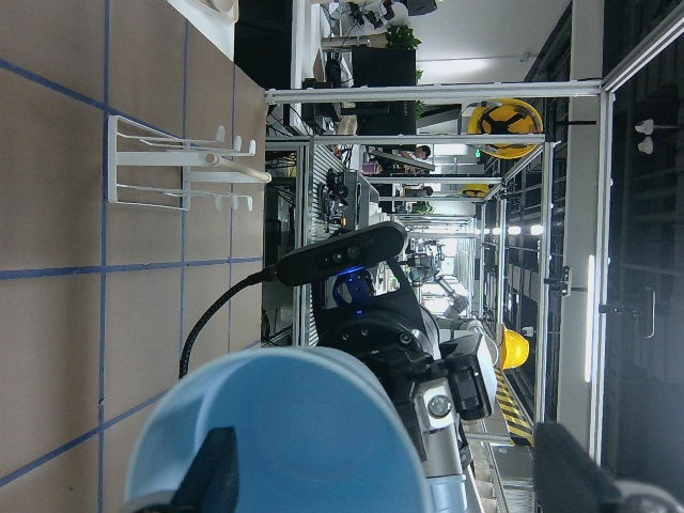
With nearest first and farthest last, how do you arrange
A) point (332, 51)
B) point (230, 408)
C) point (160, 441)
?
point (160, 441) → point (230, 408) → point (332, 51)

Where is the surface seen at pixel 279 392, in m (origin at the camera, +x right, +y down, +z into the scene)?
(-0.024, 0.049, 0.182)

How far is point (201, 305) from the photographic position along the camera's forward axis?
1061 millimetres

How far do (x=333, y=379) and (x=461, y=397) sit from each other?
0.198 feet

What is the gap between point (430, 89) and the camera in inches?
54.43

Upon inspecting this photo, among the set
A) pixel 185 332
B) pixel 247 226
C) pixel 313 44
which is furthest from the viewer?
pixel 313 44

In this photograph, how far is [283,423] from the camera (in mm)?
186

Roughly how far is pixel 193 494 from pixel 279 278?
20.4 cm

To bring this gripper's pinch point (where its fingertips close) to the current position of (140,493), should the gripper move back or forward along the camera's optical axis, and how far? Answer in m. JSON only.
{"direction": "back", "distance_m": 0.026}

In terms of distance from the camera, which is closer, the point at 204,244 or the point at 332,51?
the point at 204,244

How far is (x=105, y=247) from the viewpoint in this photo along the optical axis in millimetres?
741

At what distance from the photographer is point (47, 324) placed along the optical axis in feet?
2.078

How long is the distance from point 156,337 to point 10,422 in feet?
1.050

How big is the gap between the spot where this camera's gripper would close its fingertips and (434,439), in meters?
0.239

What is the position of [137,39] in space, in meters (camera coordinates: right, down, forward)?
(-0.336, -0.355, 0.801)

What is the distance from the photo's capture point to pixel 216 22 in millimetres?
1223

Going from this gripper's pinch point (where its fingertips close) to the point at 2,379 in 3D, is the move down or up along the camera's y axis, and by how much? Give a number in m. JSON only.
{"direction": "down", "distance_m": 0.083}

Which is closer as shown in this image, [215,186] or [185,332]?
[185,332]

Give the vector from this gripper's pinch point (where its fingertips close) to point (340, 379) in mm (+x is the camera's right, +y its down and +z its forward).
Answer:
(-14, -12, 23)

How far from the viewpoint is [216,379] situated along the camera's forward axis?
0.159 meters

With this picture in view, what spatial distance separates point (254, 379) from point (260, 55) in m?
2.164

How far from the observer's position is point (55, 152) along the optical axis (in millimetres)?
635

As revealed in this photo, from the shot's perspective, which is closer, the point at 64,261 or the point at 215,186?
the point at 64,261

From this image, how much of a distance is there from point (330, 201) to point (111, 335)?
5.252ft

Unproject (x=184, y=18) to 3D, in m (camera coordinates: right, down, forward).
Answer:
(-0.307, -0.459, 0.947)

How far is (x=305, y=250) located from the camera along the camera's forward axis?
1.011ft

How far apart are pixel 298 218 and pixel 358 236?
1.731m
